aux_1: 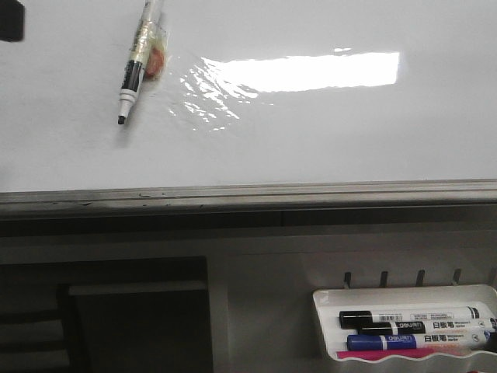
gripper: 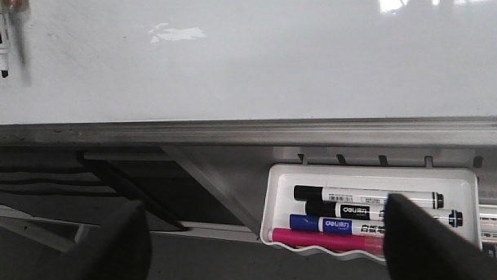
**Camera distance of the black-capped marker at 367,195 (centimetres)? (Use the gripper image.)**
39.8 cm

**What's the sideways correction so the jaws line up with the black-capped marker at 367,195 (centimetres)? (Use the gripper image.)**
10.6 cm right

